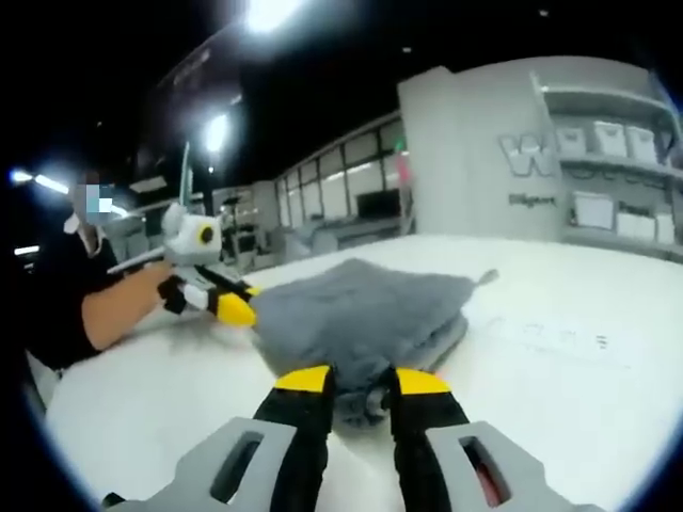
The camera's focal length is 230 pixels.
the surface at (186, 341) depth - 23.9 cm.
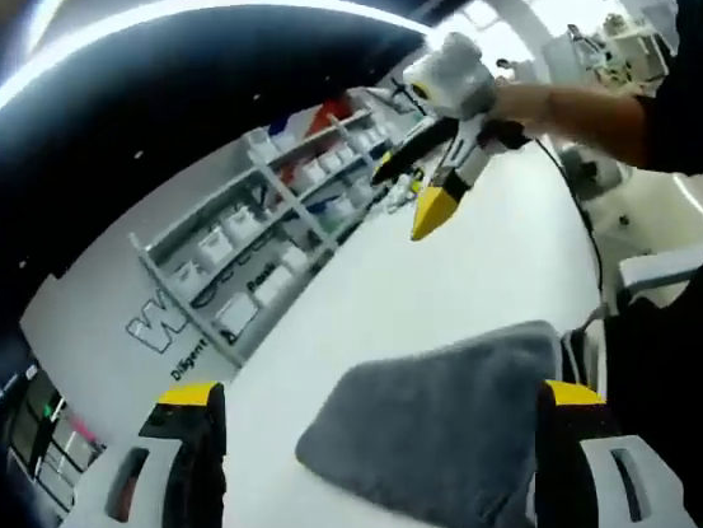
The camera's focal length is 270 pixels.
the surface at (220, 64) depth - 198.9 cm.
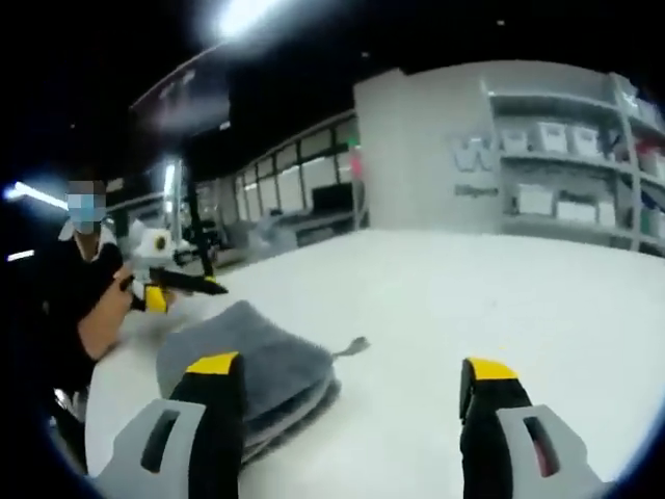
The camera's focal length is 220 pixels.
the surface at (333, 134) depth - 355.9 cm.
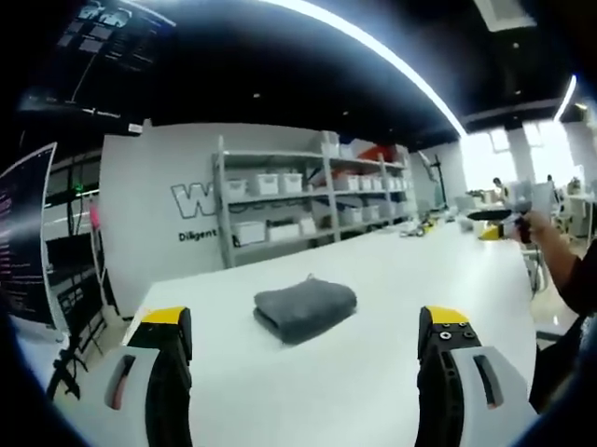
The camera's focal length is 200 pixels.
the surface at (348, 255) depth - 99.0 cm.
